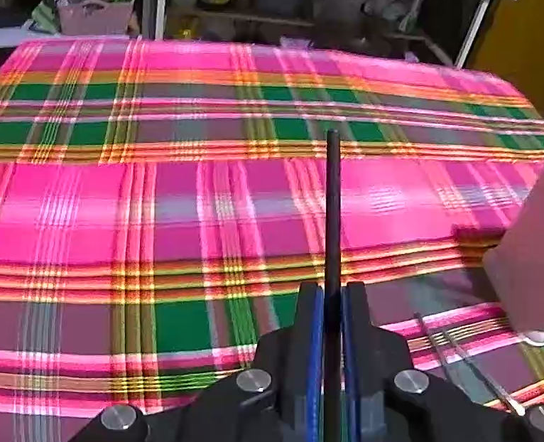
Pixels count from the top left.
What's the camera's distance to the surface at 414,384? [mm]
That's 77 millimetres.
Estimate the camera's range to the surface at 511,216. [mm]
388 millimetres or so.
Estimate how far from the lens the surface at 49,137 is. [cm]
Approximately 36.4 centimetres.
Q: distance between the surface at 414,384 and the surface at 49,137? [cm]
Best guess: 38.5 centimetres.
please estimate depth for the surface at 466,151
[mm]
The surface at 466,151 sits about 452 millimetres away.
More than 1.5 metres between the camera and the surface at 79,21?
no
